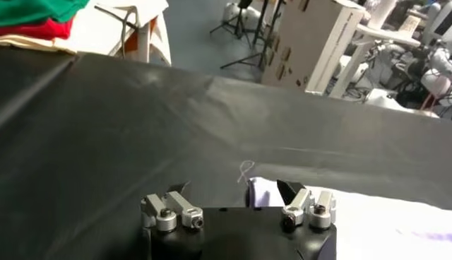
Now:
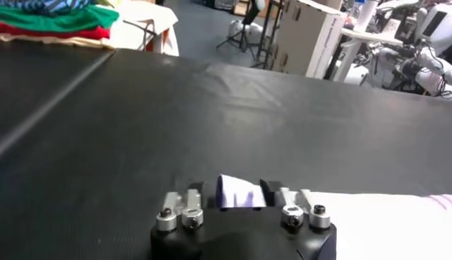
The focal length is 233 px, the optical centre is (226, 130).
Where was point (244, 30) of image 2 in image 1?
[240, 14]
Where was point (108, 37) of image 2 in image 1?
[65, 36]
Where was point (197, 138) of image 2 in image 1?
hidden
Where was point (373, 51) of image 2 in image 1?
[379, 48]
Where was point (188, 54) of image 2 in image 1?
[179, 38]
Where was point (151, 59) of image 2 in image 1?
[130, 72]
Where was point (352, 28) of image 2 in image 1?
[366, 24]
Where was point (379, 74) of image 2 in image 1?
[377, 68]
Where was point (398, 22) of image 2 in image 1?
[418, 19]
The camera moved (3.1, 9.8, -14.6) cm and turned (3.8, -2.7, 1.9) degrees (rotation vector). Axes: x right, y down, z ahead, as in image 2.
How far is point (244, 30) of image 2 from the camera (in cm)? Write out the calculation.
Same point in image 1: (240, 14)
Lens distortion: small
With the camera's turn undone = (240, 14) rotated by (-3.8, 2.7, -1.9) degrees = (247, 32)
Disparity in x = 247 - 244 = 3 px, too small to triangulate
Depth by eye ≈ 331.1 cm
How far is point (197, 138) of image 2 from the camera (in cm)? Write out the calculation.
Same point in image 1: hidden, so can't triangulate
Depth by eye ≈ 32.4 cm
